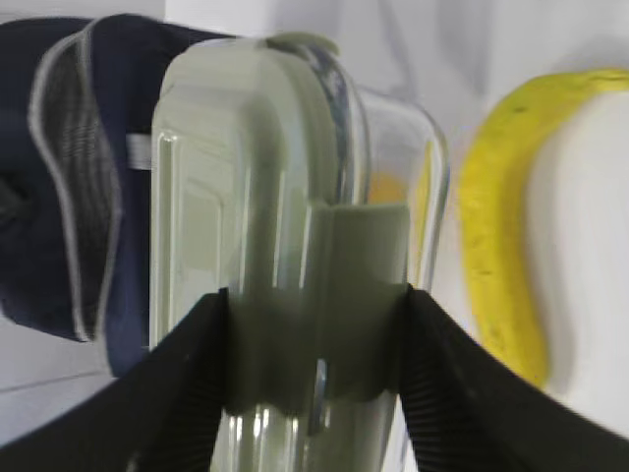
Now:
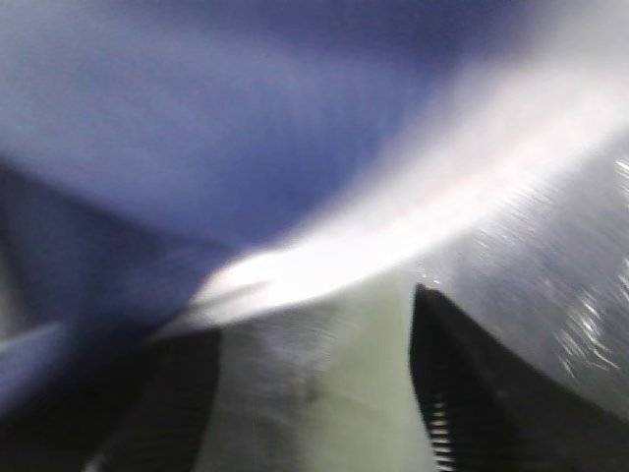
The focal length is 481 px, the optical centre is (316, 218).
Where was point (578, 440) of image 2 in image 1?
on the gripper
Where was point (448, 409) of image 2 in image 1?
on the gripper
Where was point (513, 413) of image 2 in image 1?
on the gripper
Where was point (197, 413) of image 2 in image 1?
on the gripper
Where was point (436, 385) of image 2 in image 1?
on the gripper
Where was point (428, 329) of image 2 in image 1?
on the gripper
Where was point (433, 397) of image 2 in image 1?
on the gripper
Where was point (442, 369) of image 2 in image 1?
on the gripper
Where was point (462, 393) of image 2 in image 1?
on the gripper
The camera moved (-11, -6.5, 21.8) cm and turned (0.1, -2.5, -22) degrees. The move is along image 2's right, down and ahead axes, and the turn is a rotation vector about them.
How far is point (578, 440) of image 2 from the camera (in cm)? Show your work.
Same point in image 1: it moves with the camera, so can't triangulate
Estimated depth: about 6.2 cm
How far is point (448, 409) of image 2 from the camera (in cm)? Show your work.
Same point in image 1: it moves with the camera, so can't triangulate
Estimated depth: about 8.0 cm
